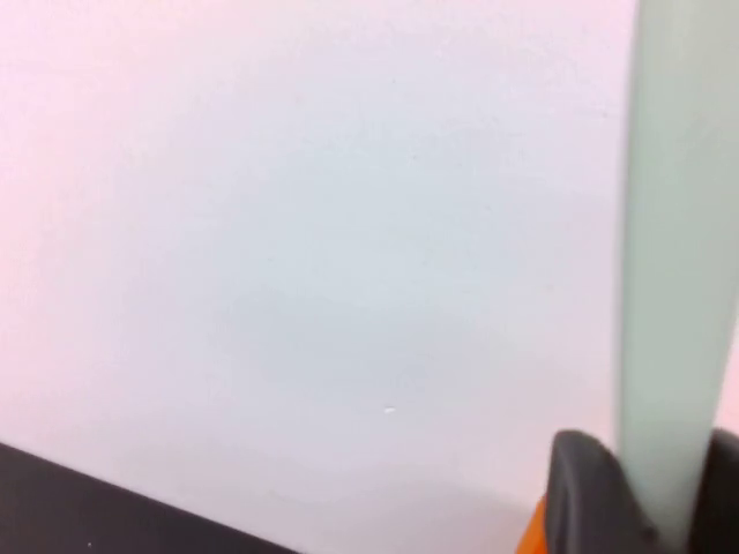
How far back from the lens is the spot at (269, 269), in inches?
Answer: 14.0
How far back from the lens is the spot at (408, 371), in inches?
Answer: 13.4
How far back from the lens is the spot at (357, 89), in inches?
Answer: 11.9
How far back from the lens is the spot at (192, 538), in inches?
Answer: 17.0
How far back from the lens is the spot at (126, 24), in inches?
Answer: 13.5
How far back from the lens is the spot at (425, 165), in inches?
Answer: 11.9
